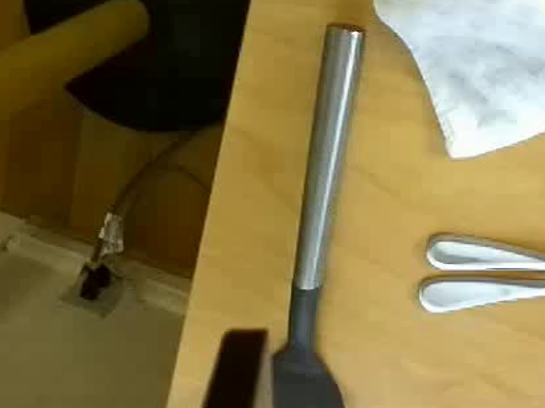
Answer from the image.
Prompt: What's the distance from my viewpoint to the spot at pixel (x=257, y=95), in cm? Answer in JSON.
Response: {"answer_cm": 57.1}

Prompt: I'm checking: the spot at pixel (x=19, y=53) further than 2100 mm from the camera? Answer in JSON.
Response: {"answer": false}

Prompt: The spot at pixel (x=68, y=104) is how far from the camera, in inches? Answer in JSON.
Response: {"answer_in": 58.9}

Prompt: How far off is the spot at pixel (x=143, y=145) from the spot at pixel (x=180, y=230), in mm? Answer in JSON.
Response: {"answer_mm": 144}

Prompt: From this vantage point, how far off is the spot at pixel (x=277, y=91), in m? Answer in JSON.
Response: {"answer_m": 0.567}

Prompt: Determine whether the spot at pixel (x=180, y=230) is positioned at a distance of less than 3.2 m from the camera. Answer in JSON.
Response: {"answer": true}

